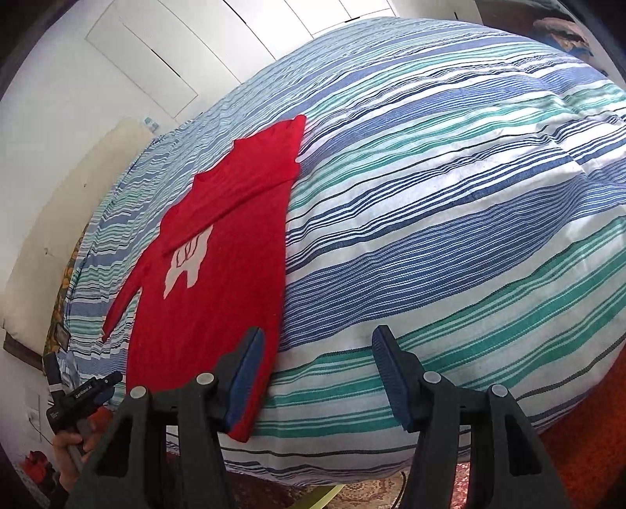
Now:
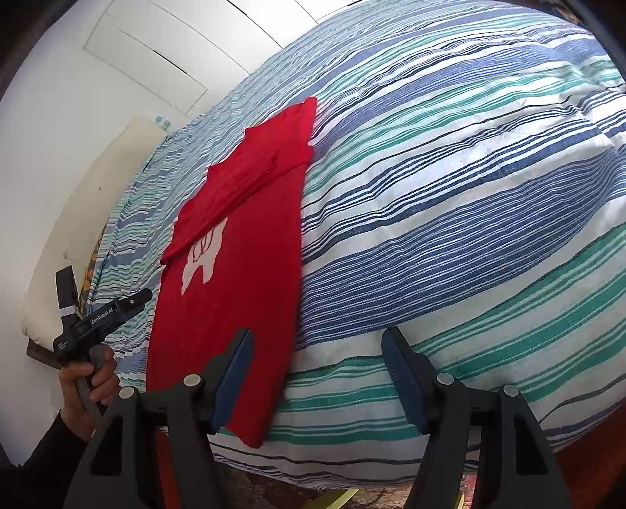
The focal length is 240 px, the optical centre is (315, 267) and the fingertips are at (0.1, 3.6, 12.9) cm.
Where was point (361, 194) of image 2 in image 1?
[342, 212]
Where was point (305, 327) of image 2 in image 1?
[288, 331]
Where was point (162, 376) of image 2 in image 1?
[142, 376]
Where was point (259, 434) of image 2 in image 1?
[246, 430]
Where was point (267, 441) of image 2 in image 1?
[253, 436]
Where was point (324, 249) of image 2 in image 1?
[307, 261]
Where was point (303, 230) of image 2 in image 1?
[287, 242]
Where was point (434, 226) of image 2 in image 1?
[406, 242]
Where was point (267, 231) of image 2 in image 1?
[253, 242]
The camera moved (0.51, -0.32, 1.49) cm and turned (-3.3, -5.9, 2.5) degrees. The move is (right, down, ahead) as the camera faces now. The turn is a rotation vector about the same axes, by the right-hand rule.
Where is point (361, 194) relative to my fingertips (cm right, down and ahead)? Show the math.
Match in image 1: (342, 212)
Lens distortion: small
Without the rotation = (342, 212) rotated by (3.3, 5.9, -2.5) degrees = (365, 194)
Parallax in x = 365 - 361 = 4 px, too small to triangulate
Estimated depth ≈ 15.1 cm
Right of the camera ≈ 3.0 cm
Down from the camera ≈ -4.8 cm
Offset = (right, down, depth) - fingertips = (3.0, -4.8, 15.1) - (0.1, 3.6, 12.9) = (2.9, -8.4, 2.2) cm
Is that point where the fingertips would close? no
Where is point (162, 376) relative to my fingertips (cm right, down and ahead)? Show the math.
Match in image 1: (142, 376)
Lens distortion: too large to triangulate
Estimated depth ≈ 24.7 cm
Right of the camera ≈ -20.3 cm
Down from the camera ≈ 14.4 cm
Offset = (right, down, depth) - fingertips = (-20.3, 14.4, 24.7) - (0.1, 3.6, 12.9) = (-20.4, 10.8, 11.8) cm
Is that point where the fingertips would close? no
